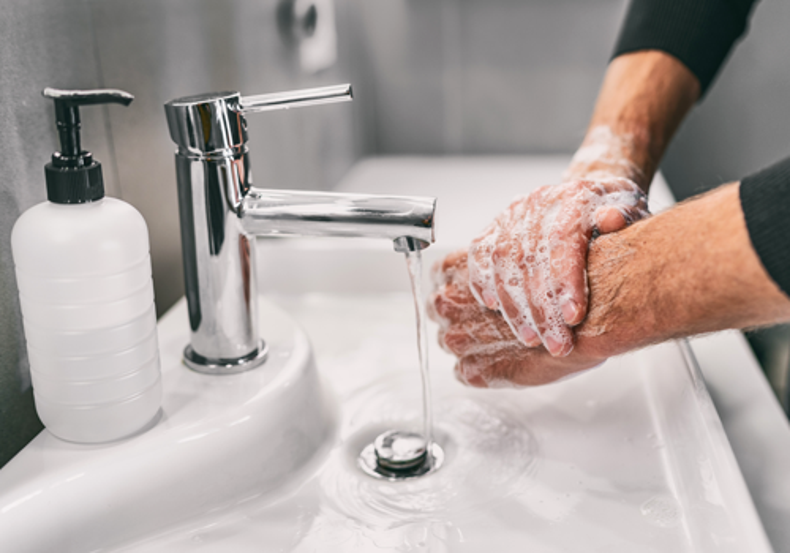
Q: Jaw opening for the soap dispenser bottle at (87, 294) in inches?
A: roughly 2.6 inches
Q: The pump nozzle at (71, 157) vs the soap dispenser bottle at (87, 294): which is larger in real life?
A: the soap dispenser bottle
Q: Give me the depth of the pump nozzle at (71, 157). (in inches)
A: roughly 21.0 inches
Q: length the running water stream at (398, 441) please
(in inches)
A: roughly 5.4 inches
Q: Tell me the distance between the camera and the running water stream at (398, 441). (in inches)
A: roughly 25.9 inches
